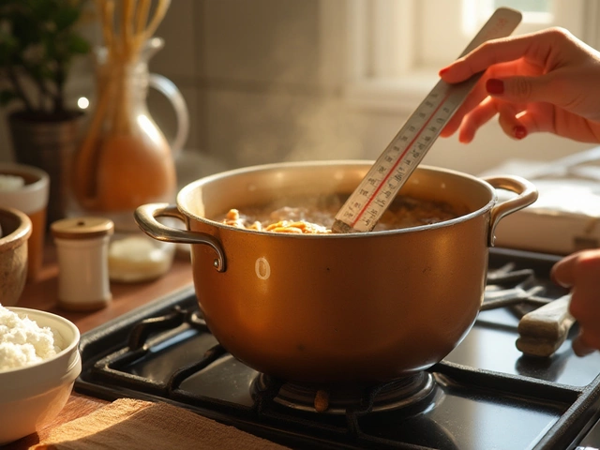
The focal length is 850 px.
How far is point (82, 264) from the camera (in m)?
1.03
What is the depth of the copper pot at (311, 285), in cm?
68.3
